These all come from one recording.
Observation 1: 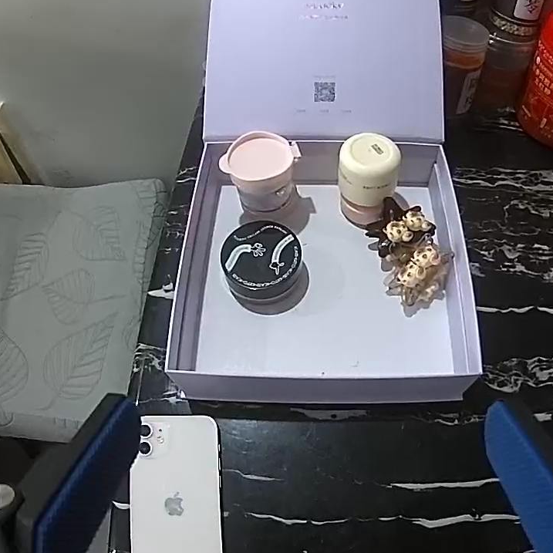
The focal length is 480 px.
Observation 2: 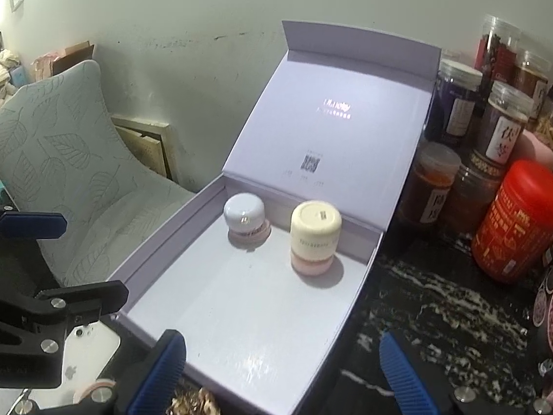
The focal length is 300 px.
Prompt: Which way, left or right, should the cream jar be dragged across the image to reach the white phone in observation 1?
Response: left

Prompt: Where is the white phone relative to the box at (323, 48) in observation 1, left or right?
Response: left

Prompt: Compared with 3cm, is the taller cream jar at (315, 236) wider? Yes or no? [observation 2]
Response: yes

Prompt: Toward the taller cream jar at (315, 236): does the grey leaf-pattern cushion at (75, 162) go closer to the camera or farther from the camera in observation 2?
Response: closer

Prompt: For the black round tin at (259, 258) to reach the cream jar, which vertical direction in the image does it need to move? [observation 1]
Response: up

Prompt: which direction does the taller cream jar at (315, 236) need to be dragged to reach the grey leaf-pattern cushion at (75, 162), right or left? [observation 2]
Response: left

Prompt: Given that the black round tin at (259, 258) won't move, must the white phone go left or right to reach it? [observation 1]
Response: right

